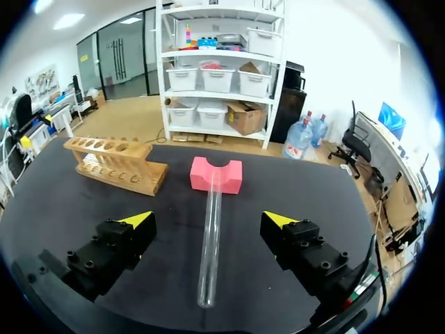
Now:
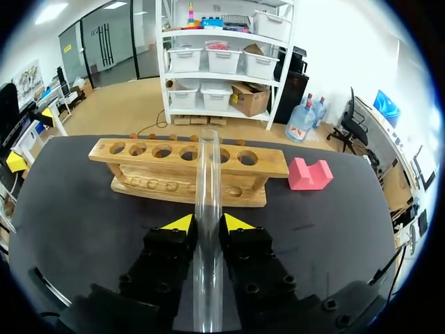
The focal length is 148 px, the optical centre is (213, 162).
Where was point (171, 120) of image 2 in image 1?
[170, 136]
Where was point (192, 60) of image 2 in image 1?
[188, 79]
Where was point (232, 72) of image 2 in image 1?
[226, 90]
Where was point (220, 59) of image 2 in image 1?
[214, 78]
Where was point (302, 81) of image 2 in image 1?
[299, 97]
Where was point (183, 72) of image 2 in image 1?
[181, 91]
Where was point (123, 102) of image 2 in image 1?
[131, 116]
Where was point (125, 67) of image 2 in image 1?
[138, 82]
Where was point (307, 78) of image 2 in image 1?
[305, 94]
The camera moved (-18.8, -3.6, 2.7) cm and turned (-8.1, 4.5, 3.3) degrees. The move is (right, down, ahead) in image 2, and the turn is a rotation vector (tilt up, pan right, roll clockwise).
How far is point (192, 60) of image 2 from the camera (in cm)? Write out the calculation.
Match in image 1: (188, 79)
Lens distortion: too large to triangulate
Depth ≈ 103.1 cm
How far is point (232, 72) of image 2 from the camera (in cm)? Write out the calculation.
Match in image 1: (226, 90)
Lens distortion: too large to triangulate
Depth ≈ 111.9 cm
